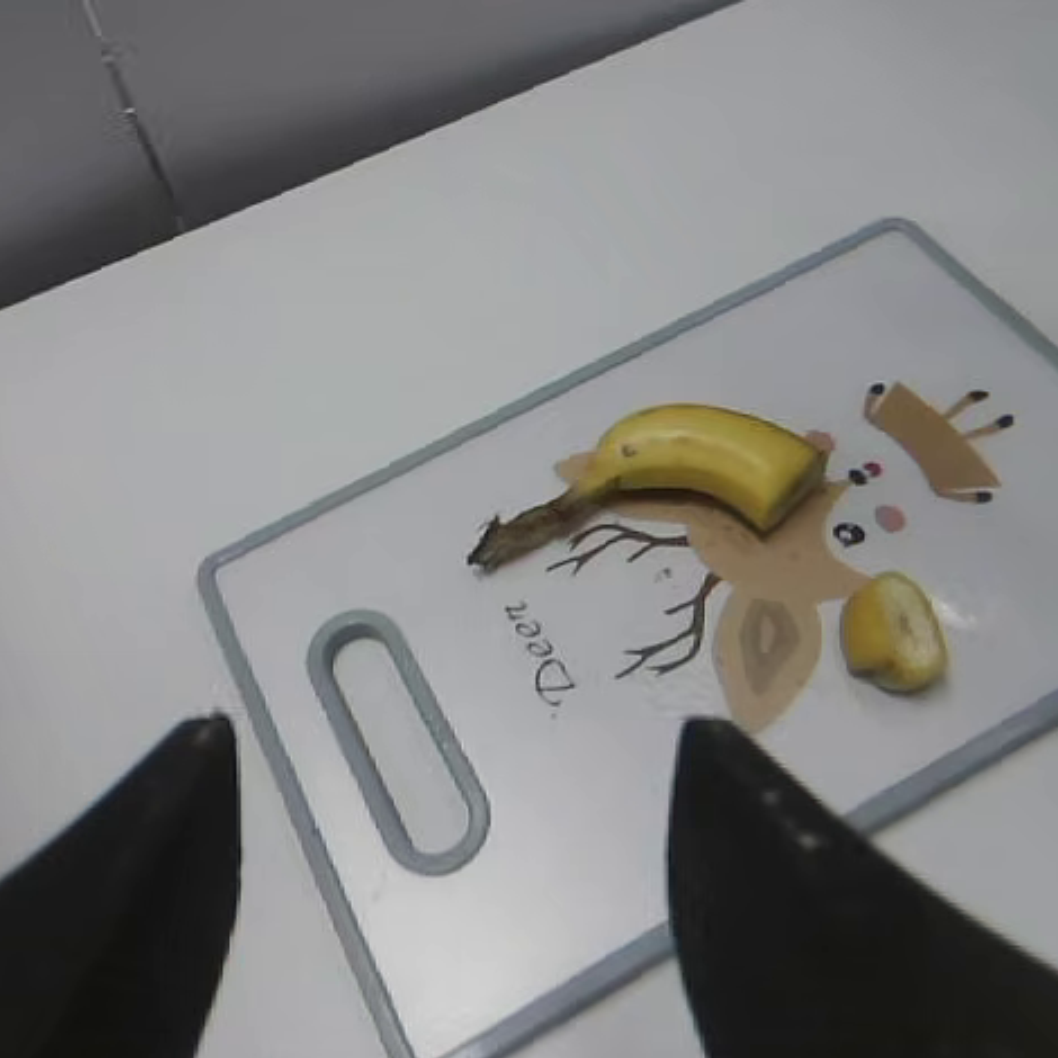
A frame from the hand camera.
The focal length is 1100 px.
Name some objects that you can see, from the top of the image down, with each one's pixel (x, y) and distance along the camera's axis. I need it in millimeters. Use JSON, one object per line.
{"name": "yellow banana", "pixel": [761, 469], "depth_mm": 425}
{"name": "yellow banana", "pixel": [890, 633], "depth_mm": 390}

